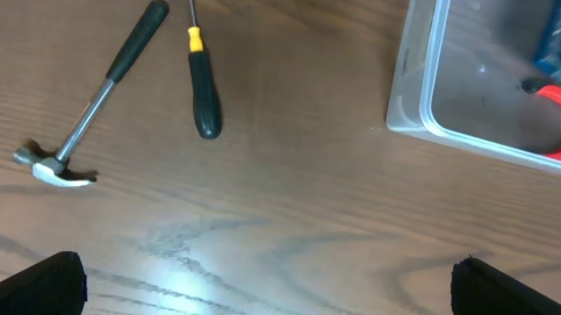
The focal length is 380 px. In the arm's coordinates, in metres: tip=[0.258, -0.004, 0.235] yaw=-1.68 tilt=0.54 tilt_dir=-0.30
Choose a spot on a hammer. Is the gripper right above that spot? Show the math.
Hammer: pixel (135, 42)
Going straight down, the gripper lands at: (238, 200)
Gap right in the image ≈ -0.092 m
Gap up in the image ≈ 0.138 m
Image right, in the arm's axes = (cos(yaw), sin(yaw)) = (cos(-1.68), sin(-1.68)) = (-0.109, -0.994)
Image up, in the arm's axes = (-sin(yaw), cos(yaw)) = (0.994, -0.109)
Move = gap right · image right + gap up · image up = -0.092 · (-0.109, -0.994) + 0.138 · (0.994, -0.109) = (0.147, 0.076) m
Goal = tip + move = (0.258, -0.004) + (0.147, 0.076) = (0.405, 0.072) m
Distance to move = √(0.147² + 0.076²) = 0.165 m
Lined up (within 0.02 m)? 0.165 ≥ 0.02, so no
